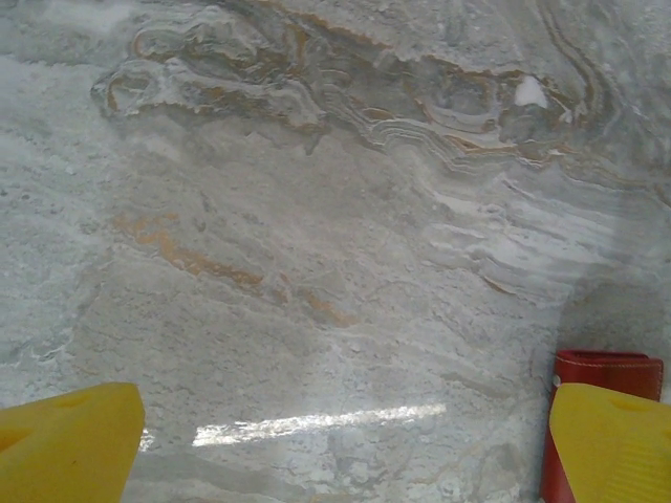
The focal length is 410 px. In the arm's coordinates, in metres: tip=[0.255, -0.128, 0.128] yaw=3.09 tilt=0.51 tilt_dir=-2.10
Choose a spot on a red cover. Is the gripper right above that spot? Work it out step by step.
Red cover: pixel (625, 372)
Going straight down, the gripper lands at: (287, 322)
Error right in the image ≈ 0.189 m
Error up in the image ≈ -0.034 m
Image right, in the arm's axes = (cos(yaw), sin(yaw)) = (cos(3.09), sin(3.09)) = (-0.999, 0.052)
Image up, in the arm's axes = (-sin(yaw), cos(yaw)) = (-0.052, -0.999)
Move = error right × image right + error up × image up = 0.189 × (-0.999, 0.052) + (-0.034) × (-0.052, -0.999) = (-0.187, 0.044) m
Goal = tip + move = (0.255, -0.128) + (-0.187, 0.044) = (0.068, -0.084) m
Distance to move = √((-0.187)² + 0.044²) = 0.192 m
Lined up (within 0.02 m)? 0.192 ≥ 0.02, so no
